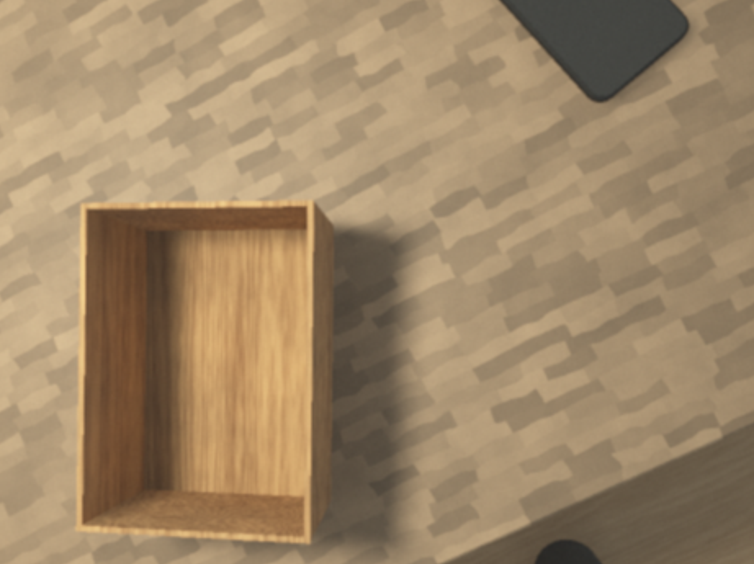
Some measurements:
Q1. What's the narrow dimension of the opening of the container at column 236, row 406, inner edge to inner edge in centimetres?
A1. 11.5

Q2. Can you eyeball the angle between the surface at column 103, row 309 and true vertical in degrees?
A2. 0

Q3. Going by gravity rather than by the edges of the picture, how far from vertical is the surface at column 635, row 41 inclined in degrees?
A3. 90

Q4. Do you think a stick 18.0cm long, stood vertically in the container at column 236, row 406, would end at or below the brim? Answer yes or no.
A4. No

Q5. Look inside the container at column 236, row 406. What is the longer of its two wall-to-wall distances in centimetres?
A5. 16.3

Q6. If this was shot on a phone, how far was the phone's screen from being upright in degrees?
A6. 85

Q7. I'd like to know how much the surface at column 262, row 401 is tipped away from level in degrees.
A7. 0

